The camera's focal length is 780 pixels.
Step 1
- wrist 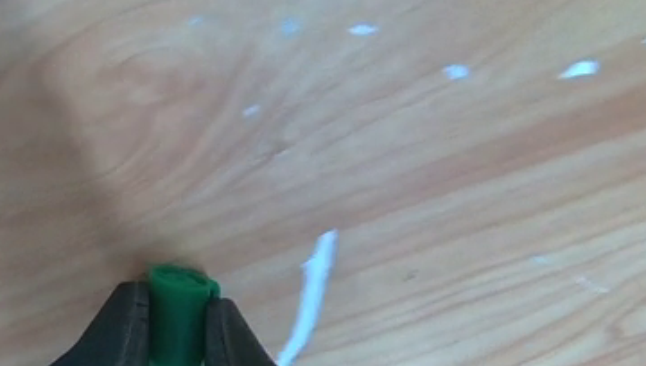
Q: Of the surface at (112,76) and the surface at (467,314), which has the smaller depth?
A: surface at (112,76)
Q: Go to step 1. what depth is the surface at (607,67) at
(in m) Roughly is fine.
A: 0.17
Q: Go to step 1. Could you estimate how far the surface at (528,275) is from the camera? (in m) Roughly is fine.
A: 0.18
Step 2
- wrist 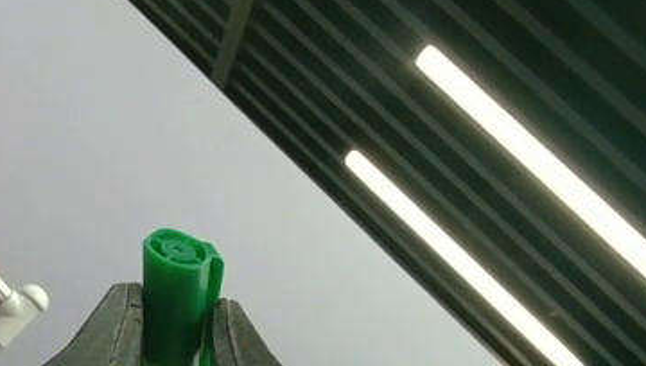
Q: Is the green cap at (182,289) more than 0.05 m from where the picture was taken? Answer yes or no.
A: Yes
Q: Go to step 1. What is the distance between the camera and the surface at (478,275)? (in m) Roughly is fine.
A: 0.17
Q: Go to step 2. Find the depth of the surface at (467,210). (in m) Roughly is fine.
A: 2.81
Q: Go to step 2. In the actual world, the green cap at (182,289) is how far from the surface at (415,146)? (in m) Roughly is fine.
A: 2.65
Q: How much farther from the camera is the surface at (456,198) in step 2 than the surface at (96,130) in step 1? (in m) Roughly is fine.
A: 2.66
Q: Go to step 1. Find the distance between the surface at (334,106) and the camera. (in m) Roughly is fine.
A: 0.15
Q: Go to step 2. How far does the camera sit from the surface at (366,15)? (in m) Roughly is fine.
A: 2.49
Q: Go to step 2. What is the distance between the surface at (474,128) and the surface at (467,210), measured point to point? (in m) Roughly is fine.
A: 0.41
